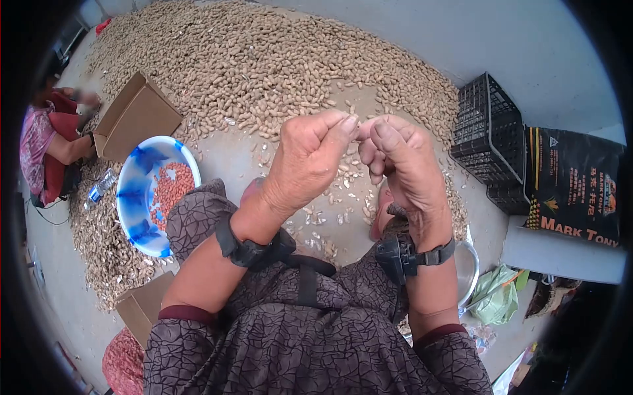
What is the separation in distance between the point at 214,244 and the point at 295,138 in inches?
5.11

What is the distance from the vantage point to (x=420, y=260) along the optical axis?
0.216 meters

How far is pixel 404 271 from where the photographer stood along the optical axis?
21.6cm

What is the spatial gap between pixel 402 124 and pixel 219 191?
36.1 cm

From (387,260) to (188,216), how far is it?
0.241m

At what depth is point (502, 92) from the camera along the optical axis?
560mm

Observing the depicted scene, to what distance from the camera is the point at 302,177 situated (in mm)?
164

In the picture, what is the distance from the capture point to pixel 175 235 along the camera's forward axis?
195 millimetres

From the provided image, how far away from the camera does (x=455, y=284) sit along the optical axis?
22.9 centimetres

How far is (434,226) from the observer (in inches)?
7.68

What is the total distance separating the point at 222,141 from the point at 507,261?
4.688 ft

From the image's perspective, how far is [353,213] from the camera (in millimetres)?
684

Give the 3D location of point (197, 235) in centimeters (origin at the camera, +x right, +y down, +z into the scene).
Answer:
(-15.2, 4.5, 20.6)

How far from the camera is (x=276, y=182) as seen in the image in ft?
0.561

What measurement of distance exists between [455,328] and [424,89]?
35.57 inches

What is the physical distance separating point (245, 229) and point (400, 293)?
26.0 cm

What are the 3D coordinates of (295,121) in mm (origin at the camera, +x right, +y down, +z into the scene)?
(-23, -64, 159)

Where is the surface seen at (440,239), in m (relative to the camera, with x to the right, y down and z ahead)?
(0.133, 0.047, 0.200)
